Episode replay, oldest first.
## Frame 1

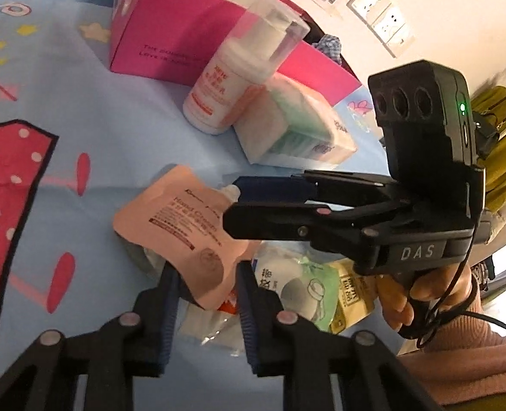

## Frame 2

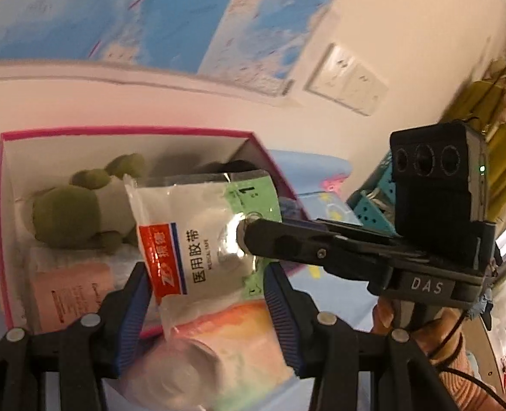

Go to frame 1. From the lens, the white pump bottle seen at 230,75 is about 16.6 cm away.
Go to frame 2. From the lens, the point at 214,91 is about 28.5 cm away.
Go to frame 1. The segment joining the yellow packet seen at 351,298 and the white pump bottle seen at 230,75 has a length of 18.2 cm.
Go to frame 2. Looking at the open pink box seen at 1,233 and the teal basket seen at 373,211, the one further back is the teal basket.
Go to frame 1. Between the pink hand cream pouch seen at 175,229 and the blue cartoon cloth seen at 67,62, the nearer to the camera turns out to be the pink hand cream pouch.
